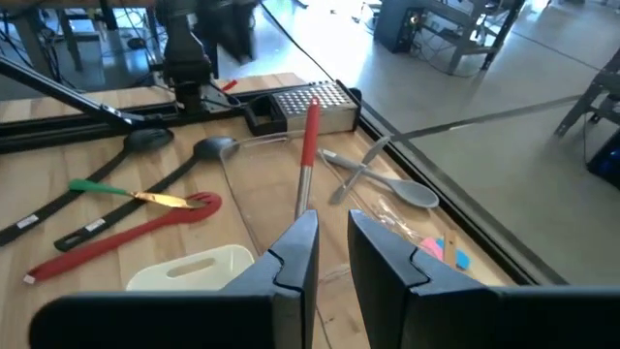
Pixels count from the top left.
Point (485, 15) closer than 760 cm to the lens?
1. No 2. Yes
2
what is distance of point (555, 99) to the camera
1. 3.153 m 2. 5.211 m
1
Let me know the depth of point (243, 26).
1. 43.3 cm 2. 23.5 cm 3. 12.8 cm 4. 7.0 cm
1
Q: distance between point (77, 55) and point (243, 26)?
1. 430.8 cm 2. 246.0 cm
2
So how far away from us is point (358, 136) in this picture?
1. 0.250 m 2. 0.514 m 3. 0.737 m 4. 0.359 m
3
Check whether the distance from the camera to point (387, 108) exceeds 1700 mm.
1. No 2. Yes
2
